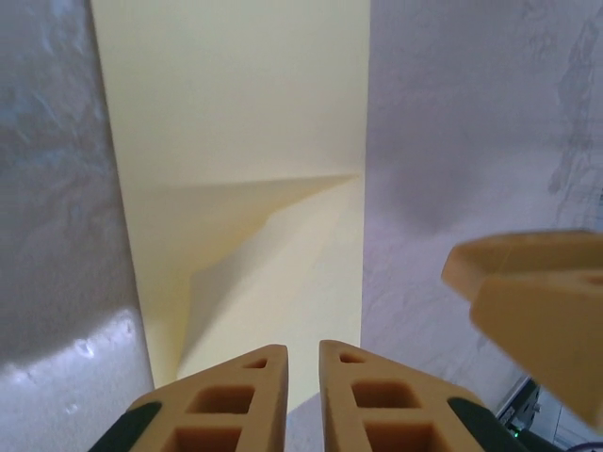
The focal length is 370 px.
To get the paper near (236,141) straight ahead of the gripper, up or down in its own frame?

It's up in the gripper's frame.

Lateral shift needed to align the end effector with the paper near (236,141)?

2.0 cm to the left, approximately.

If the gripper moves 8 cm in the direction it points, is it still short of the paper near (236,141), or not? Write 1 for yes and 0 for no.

0

